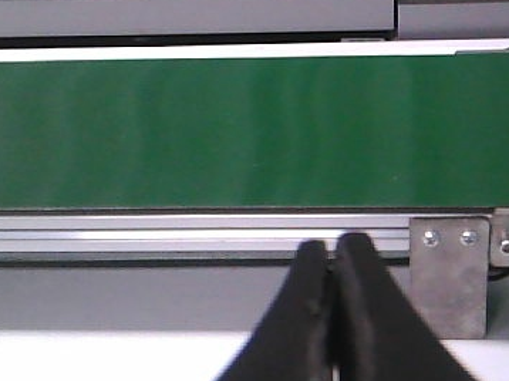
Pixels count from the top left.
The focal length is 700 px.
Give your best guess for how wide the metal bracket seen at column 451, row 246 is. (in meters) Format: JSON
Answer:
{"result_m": 0.033}
